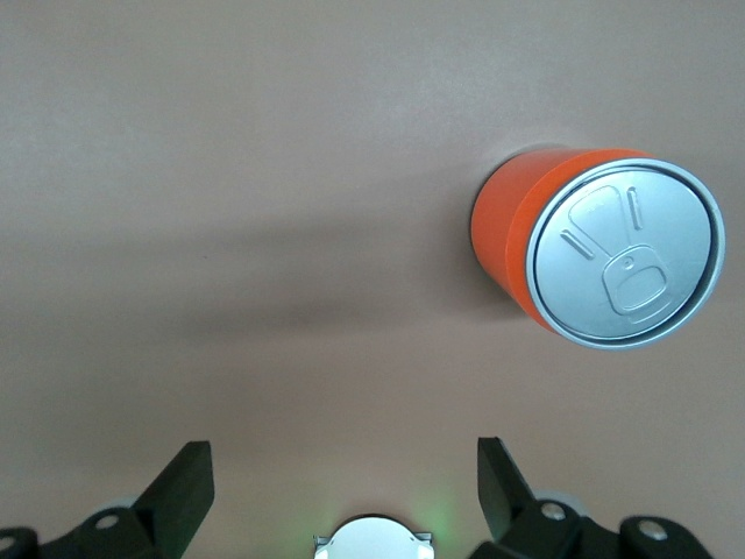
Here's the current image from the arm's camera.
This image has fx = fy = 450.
Give me the fingertip distance to the grey lid near 626,243. Measure in centimetres.
31.5
